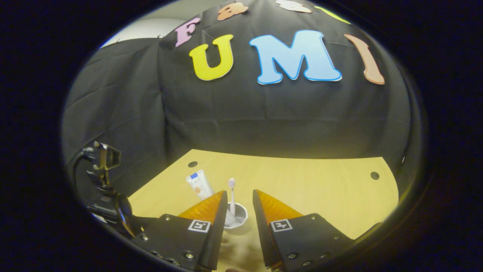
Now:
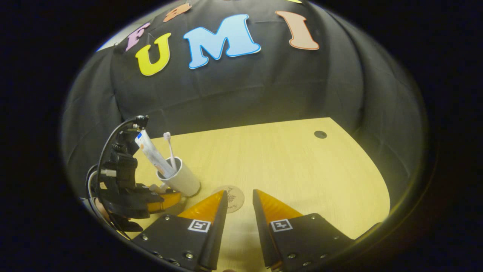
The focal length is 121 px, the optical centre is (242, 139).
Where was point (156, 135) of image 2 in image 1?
[203, 146]
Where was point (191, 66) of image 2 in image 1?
[260, 81]
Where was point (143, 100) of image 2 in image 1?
[194, 106]
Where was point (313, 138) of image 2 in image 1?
[368, 179]
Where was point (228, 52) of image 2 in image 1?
[306, 73]
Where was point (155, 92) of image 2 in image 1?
[211, 101]
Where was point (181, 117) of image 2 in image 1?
[238, 135]
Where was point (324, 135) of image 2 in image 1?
[377, 176]
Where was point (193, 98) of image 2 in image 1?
[257, 117]
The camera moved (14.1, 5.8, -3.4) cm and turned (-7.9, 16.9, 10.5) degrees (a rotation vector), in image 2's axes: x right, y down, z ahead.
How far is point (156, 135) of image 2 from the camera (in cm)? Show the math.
Same point in image 1: (203, 146)
Lens distortion: too large to triangulate
Estimated depth ≈ 73.1 cm
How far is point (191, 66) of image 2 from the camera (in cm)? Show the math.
Same point in image 1: (260, 81)
Lens distortion: too large to triangulate
Estimated depth ≈ 47.1 cm
